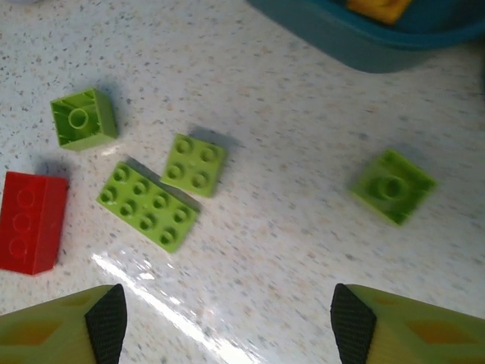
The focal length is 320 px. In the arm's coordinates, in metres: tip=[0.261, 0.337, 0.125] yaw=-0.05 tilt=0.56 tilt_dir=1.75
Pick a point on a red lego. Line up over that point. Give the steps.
Red lego: pixel (34, 199)
Going straight down, the gripper lands at: (252, 251)
Offset right in the image ≈ -0.138 m
Offset up in the image ≈ 0.034 m
Image right, in the arm's axes = (cos(yaw), sin(yaw)) = (cos(-0.05), sin(-0.05)) = (0.999, -0.050)
Image up, in the arm's axes = (-sin(yaw), cos(yaw)) = (0.050, 0.999)
Move = offset right · image right + offset up · image up = -0.138 · (0.999, -0.050) + 0.034 · (0.050, 0.999) = (-0.136, 0.041) m
New position = tip + move = (0.261, 0.337) + (-0.136, 0.041) = (0.125, 0.378) m
Length of the move = √((-0.136)² + 0.041²) = 0.142 m
Lined up before the move (within 0.02 m)? 0.142 ≥ 0.02, so no
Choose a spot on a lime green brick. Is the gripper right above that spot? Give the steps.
Lime green brick: pixel (135, 199)
Going straight down, the gripper lands at: (252, 251)
Offset right in the image ≈ -0.074 m
Offset up in the image ≈ 0.034 m
Image right, in the arm's axes = (cos(yaw), sin(yaw)) = (cos(-0.05), sin(-0.05)) = (0.999, -0.050)
Image up, in the arm's axes = (-sin(yaw), cos(yaw)) = (0.050, 0.999)
Move = offset right · image right + offset up · image up = -0.074 · (0.999, -0.050) + 0.034 · (0.050, 0.999) = (-0.072, 0.038) m
New position = tip + move = (0.261, 0.337) + (-0.072, 0.038) = (0.189, 0.375) m
Length of the move = √((-0.072)² + 0.038²) = 0.081 m
Lined up (within 0.02 m)? 0.081 ≥ 0.02, so no
